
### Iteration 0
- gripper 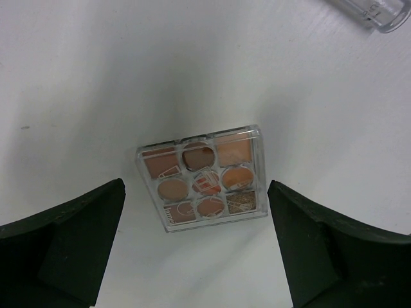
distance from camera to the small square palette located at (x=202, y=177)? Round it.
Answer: 15 centimeters
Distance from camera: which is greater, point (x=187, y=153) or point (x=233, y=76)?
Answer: point (x=187, y=153)
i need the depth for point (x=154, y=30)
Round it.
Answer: 11 centimeters

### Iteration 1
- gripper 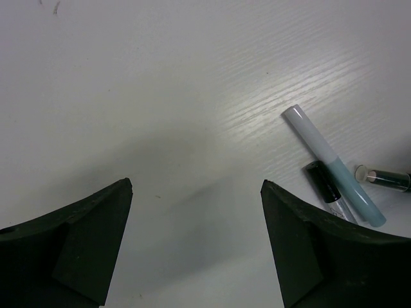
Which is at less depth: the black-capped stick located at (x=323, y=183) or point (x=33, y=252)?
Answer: point (x=33, y=252)
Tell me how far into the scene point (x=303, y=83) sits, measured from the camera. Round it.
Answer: 21 centimeters
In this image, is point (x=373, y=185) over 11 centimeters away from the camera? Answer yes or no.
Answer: yes
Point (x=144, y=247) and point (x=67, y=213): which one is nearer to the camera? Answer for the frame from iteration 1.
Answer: point (x=67, y=213)
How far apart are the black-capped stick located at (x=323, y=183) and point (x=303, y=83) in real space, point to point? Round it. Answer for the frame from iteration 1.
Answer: 8 centimeters
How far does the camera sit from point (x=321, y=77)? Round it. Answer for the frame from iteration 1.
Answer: 21 centimeters
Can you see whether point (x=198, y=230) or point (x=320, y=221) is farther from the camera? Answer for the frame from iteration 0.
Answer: point (x=198, y=230)
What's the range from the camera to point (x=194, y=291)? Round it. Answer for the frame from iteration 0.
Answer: 24 centimeters
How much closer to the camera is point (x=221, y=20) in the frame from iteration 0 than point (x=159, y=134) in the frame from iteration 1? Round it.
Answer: 11 centimeters
